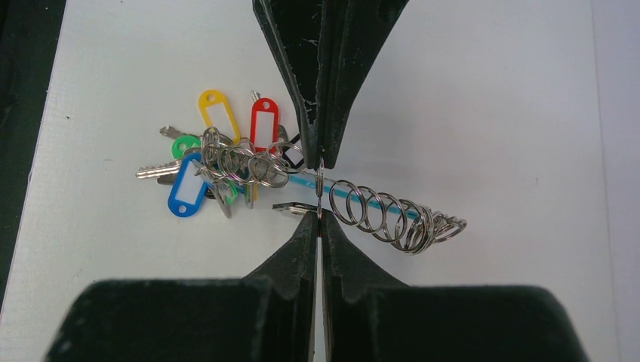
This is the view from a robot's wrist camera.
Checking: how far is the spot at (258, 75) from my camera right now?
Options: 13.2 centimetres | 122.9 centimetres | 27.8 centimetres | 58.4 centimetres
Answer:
27.8 centimetres
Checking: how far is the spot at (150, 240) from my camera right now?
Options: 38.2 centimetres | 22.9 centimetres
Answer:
22.9 centimetres
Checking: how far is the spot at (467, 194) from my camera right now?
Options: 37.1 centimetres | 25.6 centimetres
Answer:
37.1 centimetres
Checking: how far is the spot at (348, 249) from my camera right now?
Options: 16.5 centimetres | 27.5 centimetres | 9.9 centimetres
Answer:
9.9 centimetres
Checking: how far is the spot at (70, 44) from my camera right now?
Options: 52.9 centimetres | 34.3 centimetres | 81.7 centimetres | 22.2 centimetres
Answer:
22.2 centimetres
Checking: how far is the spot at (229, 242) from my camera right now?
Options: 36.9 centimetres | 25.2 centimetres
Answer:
25.2 centimetres
